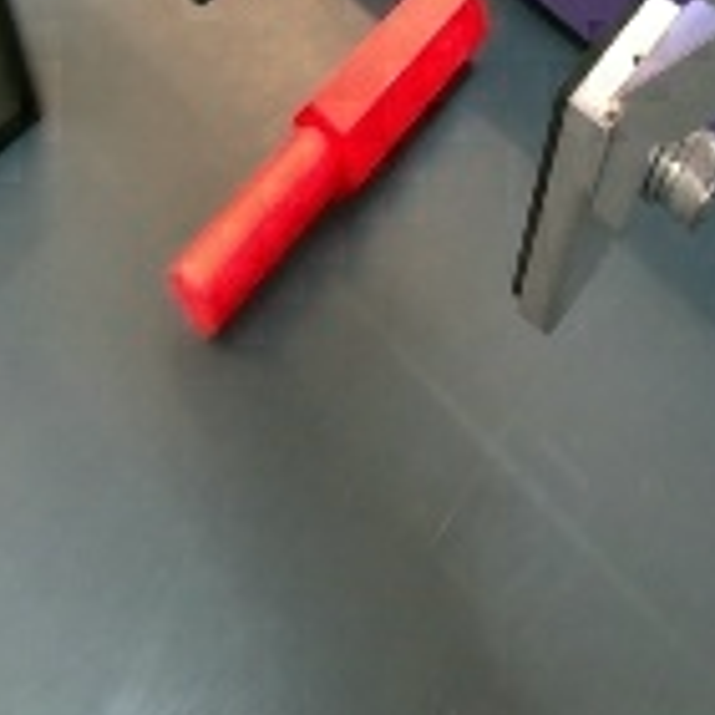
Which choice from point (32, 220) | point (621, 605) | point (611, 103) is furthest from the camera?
point (32, 220)

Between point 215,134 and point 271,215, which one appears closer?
point 271,215

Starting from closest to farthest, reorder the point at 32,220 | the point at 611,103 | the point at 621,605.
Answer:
the point at 611,103 < the point at 621,605 < the point at 32,220

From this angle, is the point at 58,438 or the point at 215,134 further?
the point at 215,134

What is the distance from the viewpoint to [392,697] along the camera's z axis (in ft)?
0.531

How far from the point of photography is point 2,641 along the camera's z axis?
0.159 m

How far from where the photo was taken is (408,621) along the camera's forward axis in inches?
6.58

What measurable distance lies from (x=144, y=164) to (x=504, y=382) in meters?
0.100

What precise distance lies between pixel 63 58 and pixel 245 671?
0.439ft

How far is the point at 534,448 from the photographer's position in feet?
0.600

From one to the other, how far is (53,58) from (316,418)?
0.356ft

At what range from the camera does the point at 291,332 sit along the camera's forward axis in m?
0.188

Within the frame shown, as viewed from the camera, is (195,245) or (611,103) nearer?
(611,103)

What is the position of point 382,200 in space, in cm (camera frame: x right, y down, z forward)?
(0.6, -3.1, 20.3)

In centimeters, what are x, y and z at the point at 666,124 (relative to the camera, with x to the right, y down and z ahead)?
(4.0, -2.3, 10.2)

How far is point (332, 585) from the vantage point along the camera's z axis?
0.169 metres

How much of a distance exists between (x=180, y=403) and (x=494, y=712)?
0.083m

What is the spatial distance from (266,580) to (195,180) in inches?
3.14

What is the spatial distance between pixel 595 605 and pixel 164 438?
0.096m

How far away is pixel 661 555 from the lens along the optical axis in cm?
17.7

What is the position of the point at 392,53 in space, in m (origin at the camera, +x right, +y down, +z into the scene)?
(0.009, -0.057, 0.194)

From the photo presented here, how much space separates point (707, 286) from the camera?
0.202m

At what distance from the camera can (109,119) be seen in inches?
8.10
